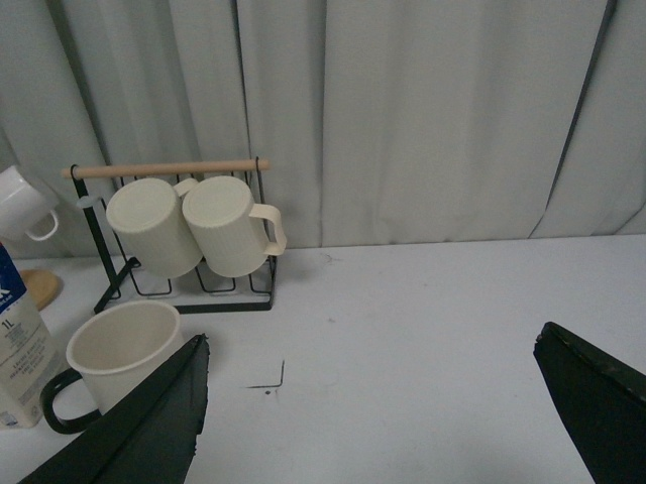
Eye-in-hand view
[request] Which is further off, pixel (173, 378) or the cup @ (117, 358)? Reply in plain English.
[reply] The cup @ (117, 358), it's more distant.
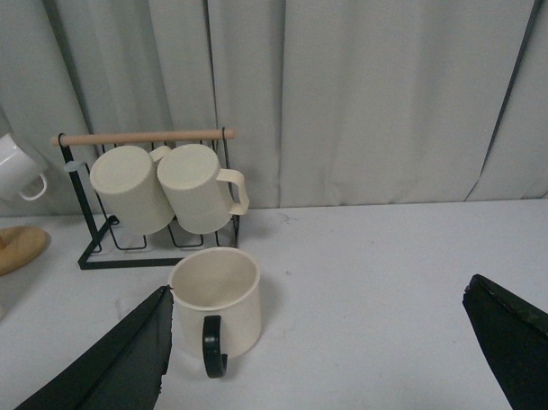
[request] Which is further off, pixel (243, 19) or pixel (354, 390)? Reply in plain English.
[reply] Pixel (243, 19), it's more distant.
